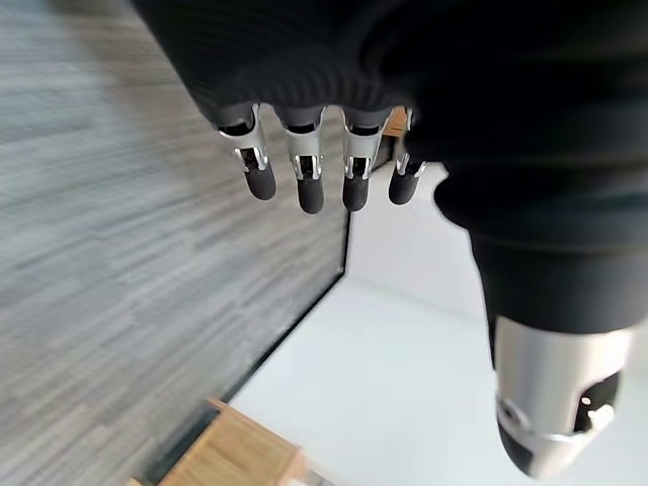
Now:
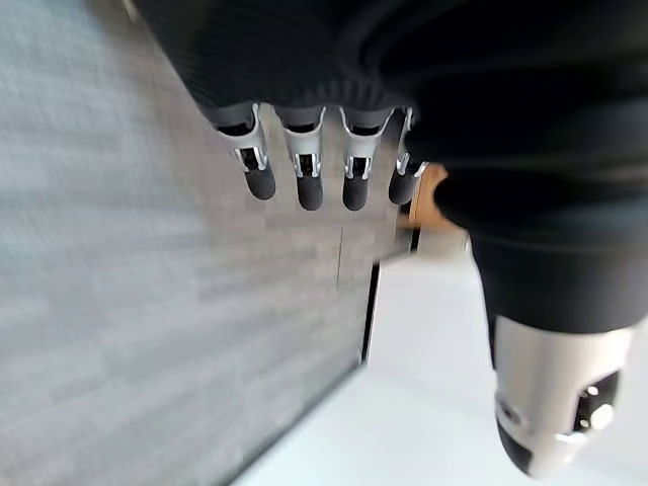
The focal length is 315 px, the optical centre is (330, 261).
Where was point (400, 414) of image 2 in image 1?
[376, 314]
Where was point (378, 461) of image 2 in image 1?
[358, 351]
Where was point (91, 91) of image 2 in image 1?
[59, 86]
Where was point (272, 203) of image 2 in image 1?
hidden
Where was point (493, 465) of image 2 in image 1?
[447, 345]
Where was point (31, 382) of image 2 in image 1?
[80, 336]
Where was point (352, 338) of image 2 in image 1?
[333, 256]
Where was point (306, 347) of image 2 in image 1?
[293, 271]
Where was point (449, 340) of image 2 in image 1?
[417, 252]
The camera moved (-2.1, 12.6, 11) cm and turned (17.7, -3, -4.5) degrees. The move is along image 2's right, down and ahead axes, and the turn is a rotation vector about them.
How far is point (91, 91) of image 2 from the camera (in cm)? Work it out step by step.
Same point in image 1: (59, 86)
Lens distortion: small
With the camera's turn undone = (59, 86) rotated by (-17.7, 3, 4.5) degrees = (123, 185)
Shift in y = 185 - 91 = 94 px
Pixels from centre = 185 - 261 = -76 px
Depth = (focal length × move down - pixels from centre × move ahead) / shift = (315 × 12.6 - (-76) × 11) / 94 = (3969 - (-836)) / 94 = 4805 / 94 = 51.1 cm
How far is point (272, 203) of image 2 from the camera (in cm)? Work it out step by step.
Same point in image 1: hidden, so can't triangulate
Estimated depth ≈ 90.7 cm
